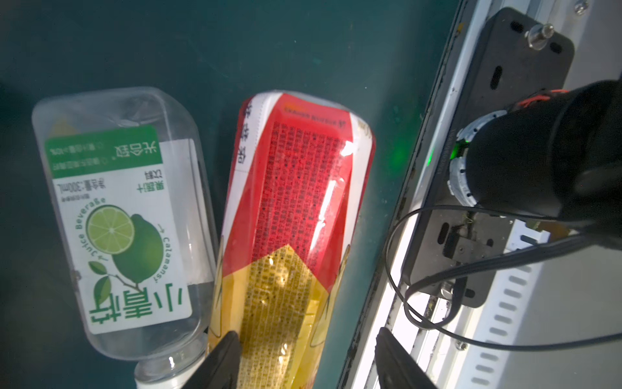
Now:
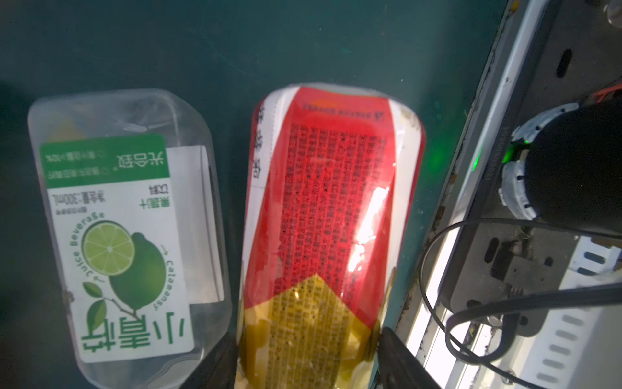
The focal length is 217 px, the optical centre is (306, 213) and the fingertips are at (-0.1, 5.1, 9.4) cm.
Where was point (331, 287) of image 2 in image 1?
[299, 255]
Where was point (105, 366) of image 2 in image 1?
[112, 336]
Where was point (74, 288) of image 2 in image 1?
[81, 267]
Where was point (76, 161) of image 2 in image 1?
[78, 153]
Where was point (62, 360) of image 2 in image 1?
[56, 343]
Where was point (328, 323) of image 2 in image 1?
[295, 285]
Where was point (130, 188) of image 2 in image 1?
[128, 175]
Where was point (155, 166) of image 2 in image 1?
[150, 154]
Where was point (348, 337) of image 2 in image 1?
[311, 296]
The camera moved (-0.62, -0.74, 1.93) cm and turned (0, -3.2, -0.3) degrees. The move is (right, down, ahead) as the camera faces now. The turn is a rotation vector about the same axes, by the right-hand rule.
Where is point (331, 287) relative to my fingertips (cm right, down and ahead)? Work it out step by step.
In image 1: (299, 255)
Lens distortion: small
Corrected for the turn = (299, 255) rotated by (0, 3.2, 0.3) degrees = (311, 255)
Disparity in y = 255 - 287 = -32 px
Pixels from centre = 255 - 213 = 42 px
Depth = (focal length × move down - pixels from centre × move ahead) / disparity = (217 × (-0.74) - 42 × 1.93) / (-32) = (-160.58 - 81.06) / (-32) = -241.64 / (-32) = 7.6 cm
Right of the camera ≈ 0.9 cm
Down from the camera ≈ 2.4 cm
Offset = (right, down, depth) - fingertips = (0.9, 2.4, 7.6) - (-0.1, 5.1, 9.4) = (1.0, -2.7, -1.8) cm
Would the fingertips close on that exact spot? no
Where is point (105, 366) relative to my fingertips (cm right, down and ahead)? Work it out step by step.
In image 1: (112, 336)
Lens distortion: small
Corrected for the turn = (112, 336) rotated by (0, 3.2, 0.3) degrees = (132, 329)
Disparity in y = 329 - 366 = -37 px
Pixels from centre = 329 - 213 = 116 px
Depth = (focal length × move down - pixels from centre × move ahead) / disparity = (217 × (-0.74) - 116 × 1.93) / (-37) = (-160.58 - 223.88) / (-37) = -384.46 / (-37) = 10.4 cm
Right of the camera ≈ -9.7 cm
Down from the camera ≈ 6.8 cm
Offset = (right, down, depth) - fingertips = (-9.7, 6.8, 10.4) - (-0.1, 5.1, 9.4) = (-9.6, 1.7, 1.0) cm
Would the fingertips close on that exact spot? no
